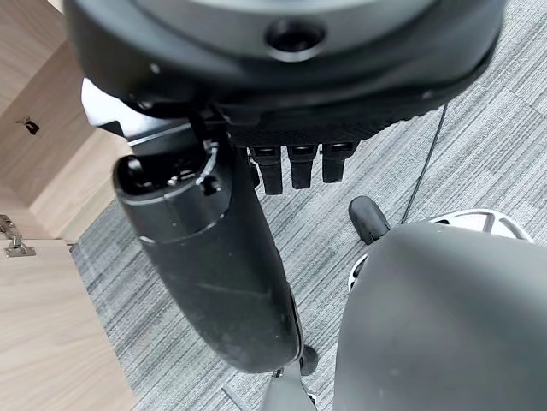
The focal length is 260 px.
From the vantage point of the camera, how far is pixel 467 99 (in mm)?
567

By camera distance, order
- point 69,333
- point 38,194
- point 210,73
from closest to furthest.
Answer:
point 210,73 < point 69,333 < point 38,194

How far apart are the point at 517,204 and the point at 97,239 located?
3.134ft

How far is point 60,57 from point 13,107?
0.17 meters

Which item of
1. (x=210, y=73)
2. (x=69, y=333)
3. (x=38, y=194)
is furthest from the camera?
(x=38, y=194)

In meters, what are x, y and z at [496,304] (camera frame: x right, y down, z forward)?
(0.056, 0.022, 0.064)

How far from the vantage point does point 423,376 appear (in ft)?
0.23

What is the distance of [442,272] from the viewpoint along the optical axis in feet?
0.26

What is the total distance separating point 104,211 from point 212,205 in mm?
719

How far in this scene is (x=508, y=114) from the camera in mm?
552

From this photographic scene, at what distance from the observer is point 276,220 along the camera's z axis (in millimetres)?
606

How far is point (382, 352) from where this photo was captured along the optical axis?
7.9cm

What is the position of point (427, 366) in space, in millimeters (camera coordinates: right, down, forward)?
(40, 39, 66)

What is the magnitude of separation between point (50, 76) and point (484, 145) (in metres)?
0.99

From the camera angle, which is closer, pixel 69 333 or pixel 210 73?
pixel 210 73

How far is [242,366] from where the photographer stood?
0.10 meters

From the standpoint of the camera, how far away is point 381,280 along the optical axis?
0.09m

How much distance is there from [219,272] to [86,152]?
67.7cm

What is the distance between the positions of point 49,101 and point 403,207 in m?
0.84

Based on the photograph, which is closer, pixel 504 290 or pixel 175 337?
pixel 504 290

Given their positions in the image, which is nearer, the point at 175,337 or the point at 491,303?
the point at 491,303

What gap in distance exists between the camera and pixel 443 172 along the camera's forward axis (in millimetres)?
560

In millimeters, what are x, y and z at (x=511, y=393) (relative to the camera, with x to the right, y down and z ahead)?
(62, 46, 65)
